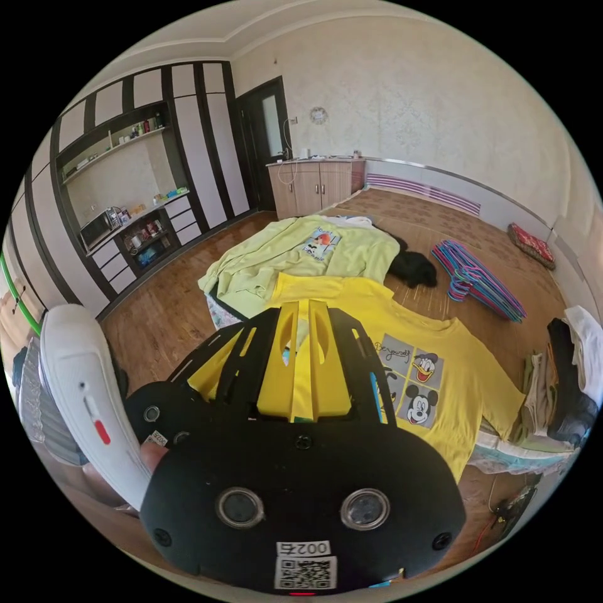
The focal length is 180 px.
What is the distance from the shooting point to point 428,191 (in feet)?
5.28

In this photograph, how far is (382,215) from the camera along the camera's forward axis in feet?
4.12

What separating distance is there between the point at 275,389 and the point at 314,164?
2.51 m

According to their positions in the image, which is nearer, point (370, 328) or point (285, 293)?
point (370, 328)

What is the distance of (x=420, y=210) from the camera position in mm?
1383

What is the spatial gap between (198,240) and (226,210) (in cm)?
84.4

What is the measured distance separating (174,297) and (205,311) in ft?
2.29

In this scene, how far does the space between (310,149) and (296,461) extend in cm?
317.1

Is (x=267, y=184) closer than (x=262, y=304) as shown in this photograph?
No

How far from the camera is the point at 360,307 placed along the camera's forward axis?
530mm

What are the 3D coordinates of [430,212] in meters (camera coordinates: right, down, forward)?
(1.280, -0.920, 1.353)

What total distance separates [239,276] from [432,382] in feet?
2.52

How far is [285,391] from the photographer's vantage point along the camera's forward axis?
65mm

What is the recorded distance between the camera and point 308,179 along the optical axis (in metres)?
2.01

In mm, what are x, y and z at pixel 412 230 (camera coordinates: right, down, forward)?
(768, -516, 1039)

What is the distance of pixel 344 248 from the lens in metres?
0.76

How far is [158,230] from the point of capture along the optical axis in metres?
2.37

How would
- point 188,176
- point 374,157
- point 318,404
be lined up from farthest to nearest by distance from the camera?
point 188,176
point 374,157
point 318,404

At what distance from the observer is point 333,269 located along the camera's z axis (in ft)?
2.17

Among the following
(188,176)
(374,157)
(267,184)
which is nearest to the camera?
(374,157)

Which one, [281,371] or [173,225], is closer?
[281,371]

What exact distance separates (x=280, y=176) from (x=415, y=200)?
6.148 ft

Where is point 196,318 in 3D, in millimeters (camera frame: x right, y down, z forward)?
(-1057, 145, 1550)
